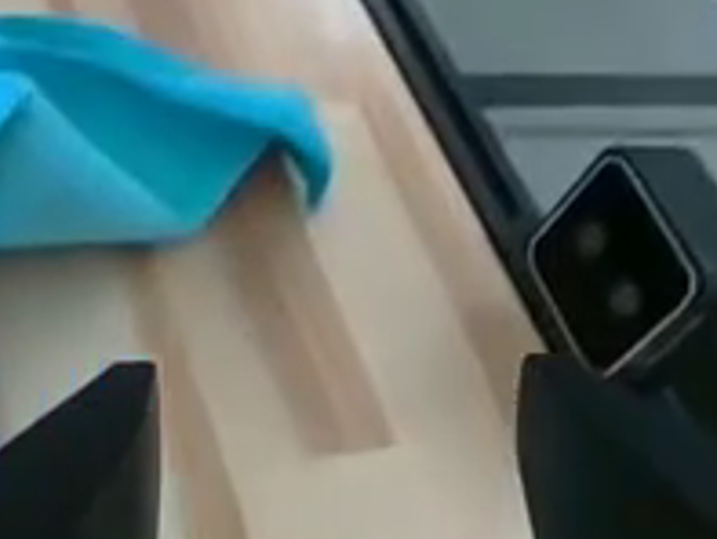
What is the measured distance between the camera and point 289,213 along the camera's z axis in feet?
1.007

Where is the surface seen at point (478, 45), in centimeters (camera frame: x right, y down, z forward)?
(17.3, -33.6, 177.5)

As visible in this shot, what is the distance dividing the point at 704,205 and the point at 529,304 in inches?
2.16

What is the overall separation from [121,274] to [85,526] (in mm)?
207

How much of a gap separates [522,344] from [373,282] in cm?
4.1

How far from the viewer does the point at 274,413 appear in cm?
26.8

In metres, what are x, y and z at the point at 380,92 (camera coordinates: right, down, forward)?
(0.005, -0.053, 0.352)

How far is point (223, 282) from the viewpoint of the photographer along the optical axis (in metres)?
0.285

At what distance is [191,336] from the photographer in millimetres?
272

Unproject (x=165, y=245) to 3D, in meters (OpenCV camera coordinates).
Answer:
(-0.048, -0.006, 0.286)

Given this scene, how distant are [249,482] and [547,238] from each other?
10.1cm

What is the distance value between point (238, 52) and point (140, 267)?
89 millimetres

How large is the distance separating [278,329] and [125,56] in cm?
7.8

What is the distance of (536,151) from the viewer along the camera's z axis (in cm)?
166.6

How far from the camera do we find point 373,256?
12.15 inches

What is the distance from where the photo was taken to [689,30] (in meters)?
2.001

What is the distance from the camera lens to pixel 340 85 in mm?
346

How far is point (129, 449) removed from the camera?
3.35 inches
